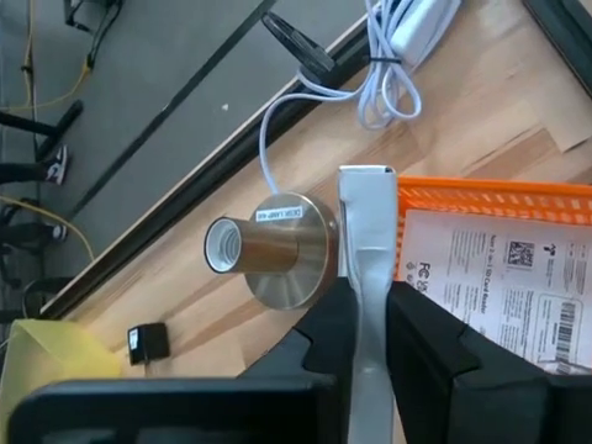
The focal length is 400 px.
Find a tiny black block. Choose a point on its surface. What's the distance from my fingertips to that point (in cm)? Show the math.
Where the fingertips would meet: at (371, 293), depth: about 10.9 cm
Tiny black block: at (147, 337), depth: about 43.8 cm
Ahead = object depth - fingertip depth = 43.8 - 10.9 = 32.9 cm
Right of the fingertips: about -21.5 cm
Down from the fingertips: about 10.5 cm
Total distance = sqrt(ahead^2 + right^2 + down^2) = sqrt(32.9^2 + (-21.5)^2 + 10.5^2) = 40.7 cm
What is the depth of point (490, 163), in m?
0.26
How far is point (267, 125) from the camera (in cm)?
36.6
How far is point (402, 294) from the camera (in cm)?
9.3
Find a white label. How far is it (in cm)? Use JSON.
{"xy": [512, 271], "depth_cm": 24.1}
